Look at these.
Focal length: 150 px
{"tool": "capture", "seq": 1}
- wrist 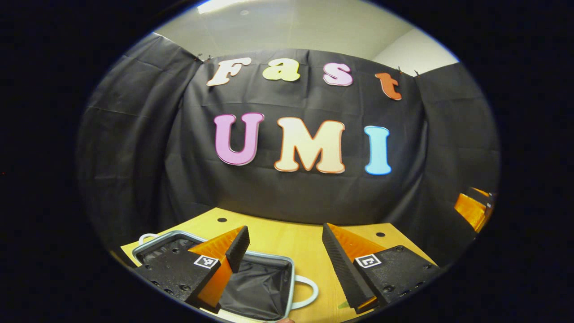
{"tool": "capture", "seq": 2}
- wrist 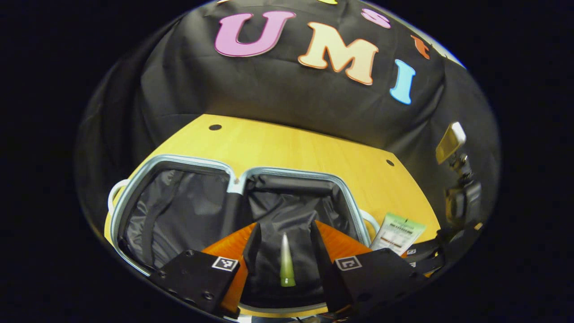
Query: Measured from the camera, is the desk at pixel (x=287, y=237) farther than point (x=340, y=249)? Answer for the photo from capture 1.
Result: Yes
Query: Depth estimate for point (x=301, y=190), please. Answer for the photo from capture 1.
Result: ~72.9 cm
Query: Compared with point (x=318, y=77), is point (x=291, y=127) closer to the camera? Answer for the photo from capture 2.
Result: No
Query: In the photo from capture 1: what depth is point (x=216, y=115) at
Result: ~75.6 cm
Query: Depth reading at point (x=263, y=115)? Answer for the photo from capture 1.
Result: ~71.6 cm
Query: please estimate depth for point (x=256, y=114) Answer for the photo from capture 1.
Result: ~70.3 cm
